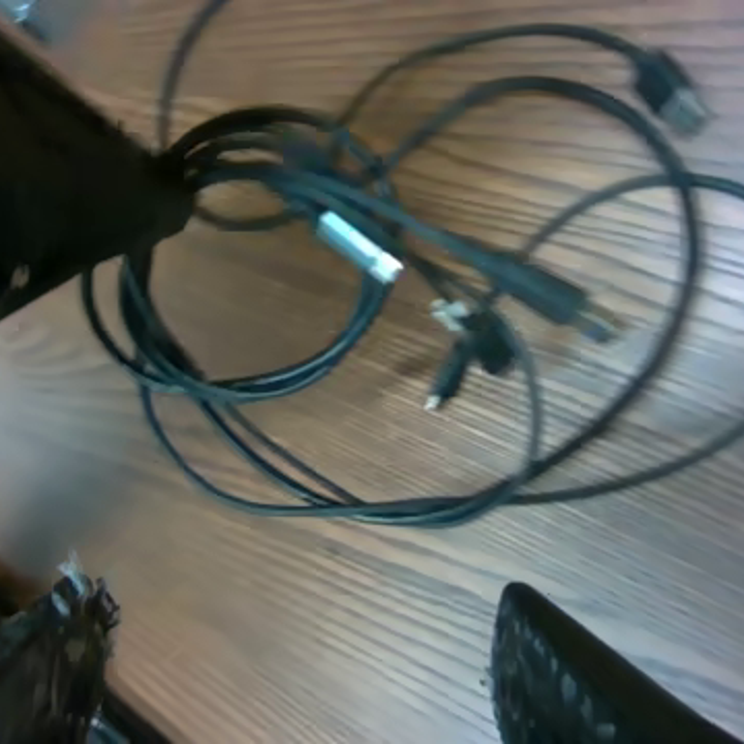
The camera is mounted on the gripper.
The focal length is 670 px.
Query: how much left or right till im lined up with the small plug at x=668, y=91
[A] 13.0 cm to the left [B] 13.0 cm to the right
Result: B
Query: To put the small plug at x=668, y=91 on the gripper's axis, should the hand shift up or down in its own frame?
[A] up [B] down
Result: A
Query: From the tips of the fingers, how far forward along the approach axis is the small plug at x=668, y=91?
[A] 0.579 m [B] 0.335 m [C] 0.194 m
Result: C
